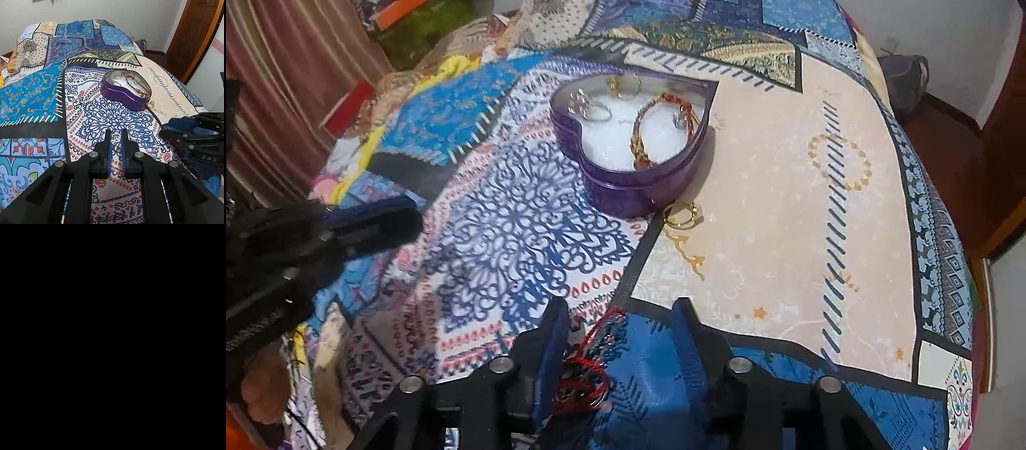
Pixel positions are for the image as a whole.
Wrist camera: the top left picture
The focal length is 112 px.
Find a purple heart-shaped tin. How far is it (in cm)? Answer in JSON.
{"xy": [126, 95], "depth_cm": 20.2}
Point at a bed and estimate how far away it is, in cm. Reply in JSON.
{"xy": [35, 96], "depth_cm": 19.3}
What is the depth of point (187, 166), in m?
0.13
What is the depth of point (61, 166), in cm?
6.2
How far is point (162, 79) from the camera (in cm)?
33.1
